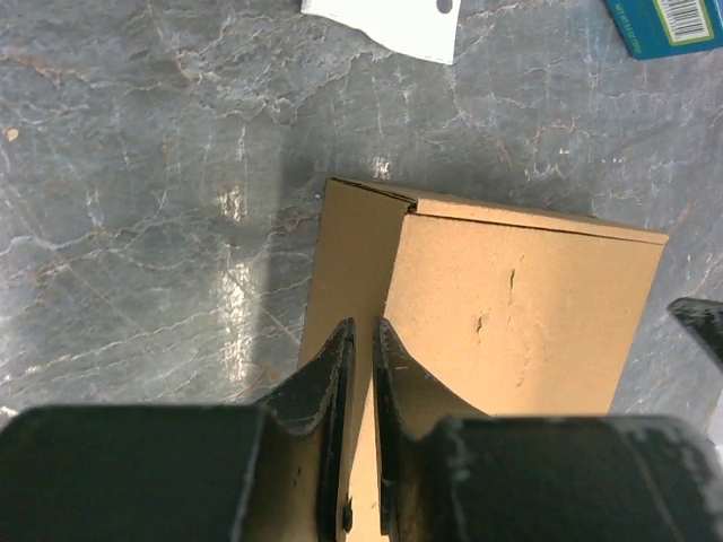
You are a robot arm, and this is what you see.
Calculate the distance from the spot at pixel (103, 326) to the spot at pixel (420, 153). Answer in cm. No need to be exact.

Best guess: 15 cm.

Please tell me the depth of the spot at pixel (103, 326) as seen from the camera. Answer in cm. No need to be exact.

The camera is 16 cm from the spot at pixel (103, 326).

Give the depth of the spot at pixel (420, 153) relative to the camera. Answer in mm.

About 211 mm from the camera.

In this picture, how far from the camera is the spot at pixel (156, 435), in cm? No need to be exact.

Roughly 3 cm.

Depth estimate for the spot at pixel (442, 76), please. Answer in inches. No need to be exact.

It's 8 in away.

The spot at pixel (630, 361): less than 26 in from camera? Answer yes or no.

Yes.

